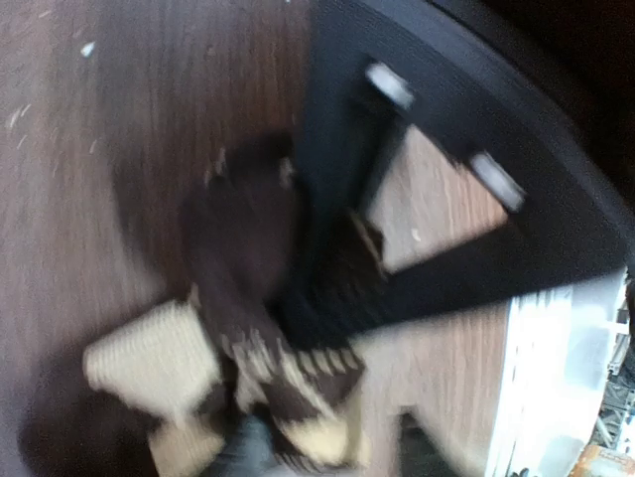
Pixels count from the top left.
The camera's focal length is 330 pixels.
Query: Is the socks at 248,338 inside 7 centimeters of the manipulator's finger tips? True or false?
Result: True.
